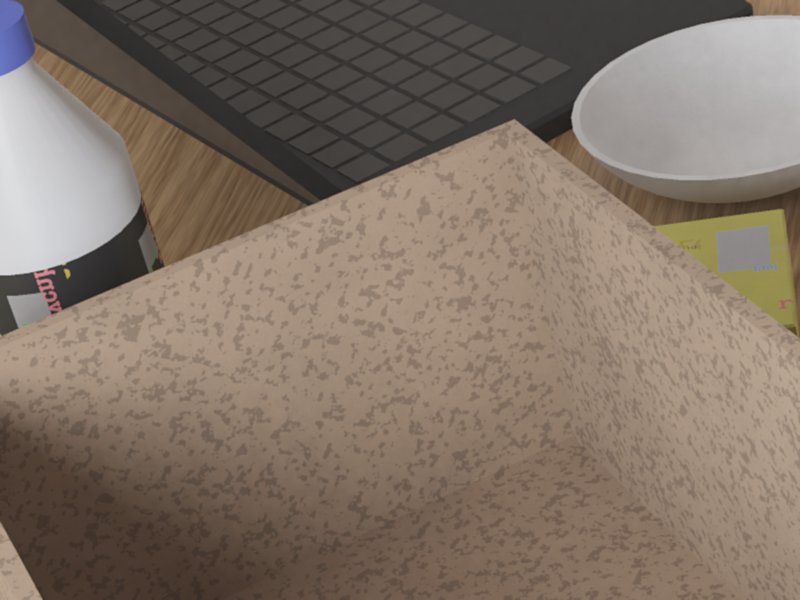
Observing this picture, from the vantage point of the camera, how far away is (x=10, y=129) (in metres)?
0.69

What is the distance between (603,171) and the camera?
2.924ft

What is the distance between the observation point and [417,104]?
3.099 feet

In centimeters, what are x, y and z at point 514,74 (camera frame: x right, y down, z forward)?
(4.8, -9.5, 95.1)

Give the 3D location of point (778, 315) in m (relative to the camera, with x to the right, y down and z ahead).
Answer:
(0.124, 0.005, 0.736)

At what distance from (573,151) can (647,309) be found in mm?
282

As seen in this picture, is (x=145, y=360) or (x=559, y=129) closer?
(x=145, y=360)

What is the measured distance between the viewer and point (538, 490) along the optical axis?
72.5cm

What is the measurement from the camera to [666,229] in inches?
31.27

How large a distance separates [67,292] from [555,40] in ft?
1.09

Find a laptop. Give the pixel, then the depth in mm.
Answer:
[353, 71], 983 mm

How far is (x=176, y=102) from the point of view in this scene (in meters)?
0.87

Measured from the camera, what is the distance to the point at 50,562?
2.229 ft

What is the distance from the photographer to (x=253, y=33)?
1.04 m

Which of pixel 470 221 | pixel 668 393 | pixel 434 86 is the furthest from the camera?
pixel 434 86

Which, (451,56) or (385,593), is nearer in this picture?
(385,593)

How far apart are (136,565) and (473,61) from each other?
0.35 m

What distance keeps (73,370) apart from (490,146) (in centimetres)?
14.3
